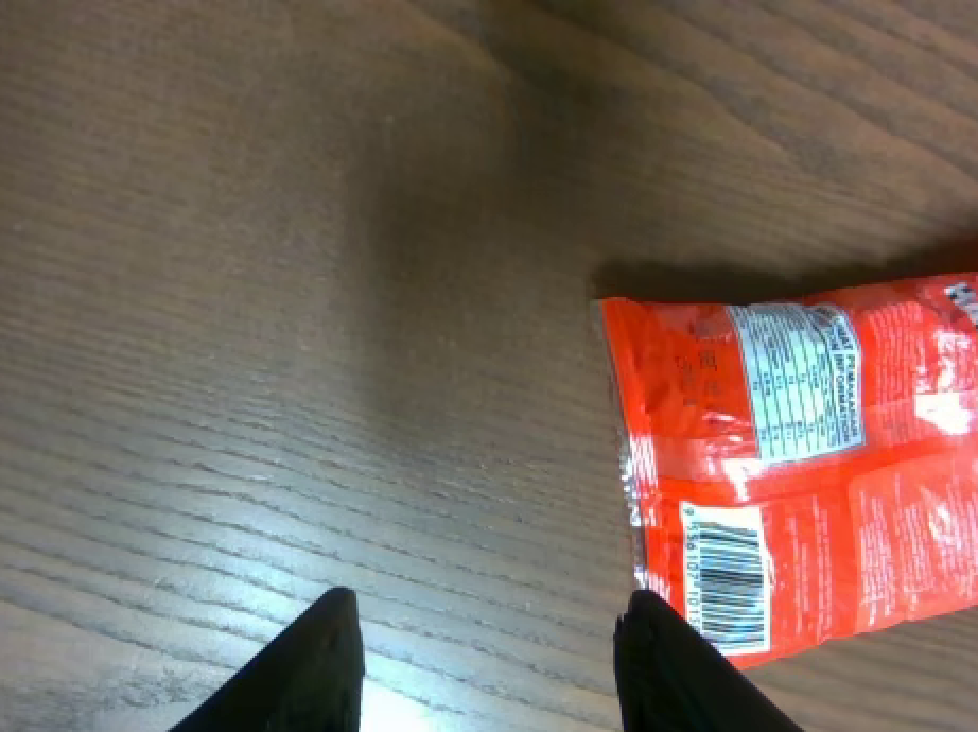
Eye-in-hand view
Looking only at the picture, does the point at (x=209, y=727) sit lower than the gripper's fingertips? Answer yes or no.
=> yes
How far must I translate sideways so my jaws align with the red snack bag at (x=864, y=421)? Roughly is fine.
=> 10 cm to the right
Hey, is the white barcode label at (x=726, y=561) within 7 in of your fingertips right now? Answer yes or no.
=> yes
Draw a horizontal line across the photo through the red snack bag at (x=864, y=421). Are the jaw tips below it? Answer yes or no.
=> yes
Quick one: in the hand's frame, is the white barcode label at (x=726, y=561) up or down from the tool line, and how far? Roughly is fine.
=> 5 cm down
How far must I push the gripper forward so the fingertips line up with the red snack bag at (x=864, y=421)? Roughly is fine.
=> 9 cm
